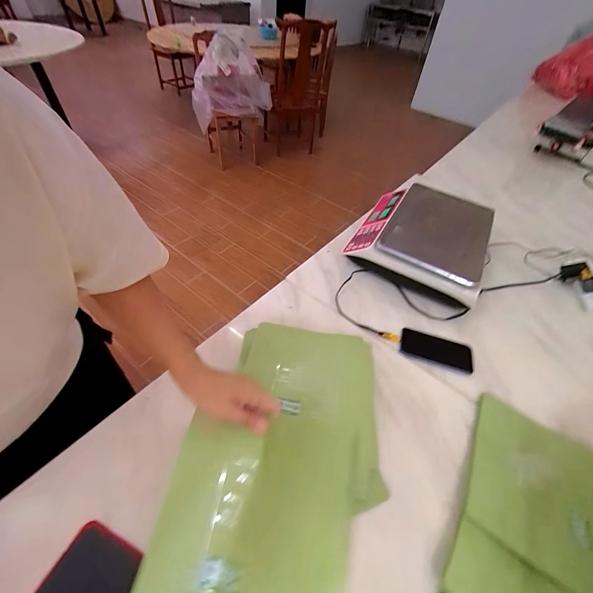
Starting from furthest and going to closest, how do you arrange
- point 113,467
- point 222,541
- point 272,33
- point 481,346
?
point 272,33 > point 481,346 > point 113,467 > point 222,541

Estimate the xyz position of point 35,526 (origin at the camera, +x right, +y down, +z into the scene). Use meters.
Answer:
(-0.339, 0.298, 0.374)

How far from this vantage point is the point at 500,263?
2.764 ft

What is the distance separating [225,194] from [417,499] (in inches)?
83.44

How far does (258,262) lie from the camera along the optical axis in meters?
1.75

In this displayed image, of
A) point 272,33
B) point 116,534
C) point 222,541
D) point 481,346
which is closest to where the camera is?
point 222,541

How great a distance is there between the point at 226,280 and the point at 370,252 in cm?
113.6

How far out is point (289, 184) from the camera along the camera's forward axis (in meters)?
2.34

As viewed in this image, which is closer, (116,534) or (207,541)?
(207,541)

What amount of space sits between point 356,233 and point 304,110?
1958 mm

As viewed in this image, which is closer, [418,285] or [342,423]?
[342,423]

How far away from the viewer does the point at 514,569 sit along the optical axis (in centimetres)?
37.4

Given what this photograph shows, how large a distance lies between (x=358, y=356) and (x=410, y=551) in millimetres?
279

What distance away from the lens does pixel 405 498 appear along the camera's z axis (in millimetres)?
430

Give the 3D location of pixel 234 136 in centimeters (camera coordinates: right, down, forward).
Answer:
(-49.7, -128.7, 232.9)

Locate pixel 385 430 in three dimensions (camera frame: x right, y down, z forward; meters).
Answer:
(0.153, 0.232, 0.501)

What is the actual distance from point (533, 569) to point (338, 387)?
33.2 cm

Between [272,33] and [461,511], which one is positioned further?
[272,33]

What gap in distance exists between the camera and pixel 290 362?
528 millimetres

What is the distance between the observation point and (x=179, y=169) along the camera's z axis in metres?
2.23

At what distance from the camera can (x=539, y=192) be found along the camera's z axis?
54.18 inches

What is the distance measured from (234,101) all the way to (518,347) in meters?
2.03

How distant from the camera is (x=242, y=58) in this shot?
1623 millimetres
